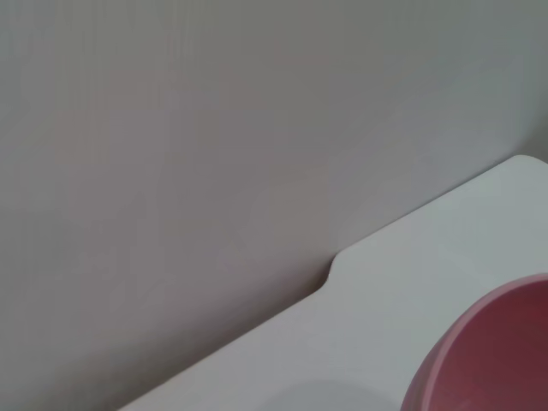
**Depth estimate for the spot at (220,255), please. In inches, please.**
14.8 inches

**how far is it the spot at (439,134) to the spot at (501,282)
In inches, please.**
6.1 inches

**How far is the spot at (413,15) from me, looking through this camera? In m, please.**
0.370 meters

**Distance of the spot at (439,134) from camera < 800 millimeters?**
yes

